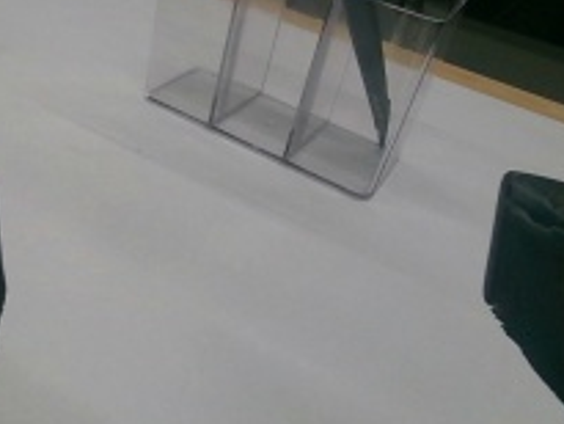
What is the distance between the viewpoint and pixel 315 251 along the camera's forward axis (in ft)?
0.800

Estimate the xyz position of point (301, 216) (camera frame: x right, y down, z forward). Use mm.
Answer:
(7, 1, 261)

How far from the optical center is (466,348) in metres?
0.224

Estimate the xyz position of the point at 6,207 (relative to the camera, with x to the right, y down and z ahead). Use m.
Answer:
(-0.103, -0.001, 0.213)

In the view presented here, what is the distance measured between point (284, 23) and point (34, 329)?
0.158 meters

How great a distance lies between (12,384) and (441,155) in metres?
0.253

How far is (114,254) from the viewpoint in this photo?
0.211 m

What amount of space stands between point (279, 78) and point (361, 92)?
0.038m

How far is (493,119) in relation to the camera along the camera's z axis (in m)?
0.398

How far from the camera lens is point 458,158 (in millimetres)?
343

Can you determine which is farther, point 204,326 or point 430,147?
point 430,147

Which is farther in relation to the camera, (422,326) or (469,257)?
(469,257)

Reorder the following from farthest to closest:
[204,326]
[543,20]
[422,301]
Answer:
[543,20]
[422,301]
[204,326]

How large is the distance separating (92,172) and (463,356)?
15.8cm

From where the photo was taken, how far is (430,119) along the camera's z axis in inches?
14.74

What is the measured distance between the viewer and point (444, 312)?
0.237 m

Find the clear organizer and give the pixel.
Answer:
[312, 34]

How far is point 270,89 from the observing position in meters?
0.272
